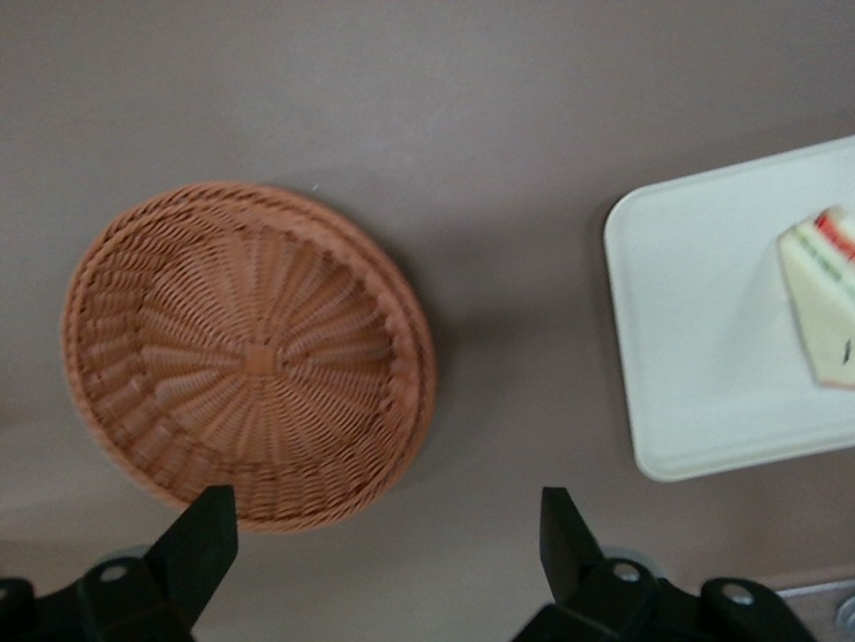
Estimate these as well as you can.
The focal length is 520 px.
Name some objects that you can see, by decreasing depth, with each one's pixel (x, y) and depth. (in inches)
- white rectangular tray: [718, 375]; 17.7 in
- brown wicker basket: [253, 339]; 17.1 in

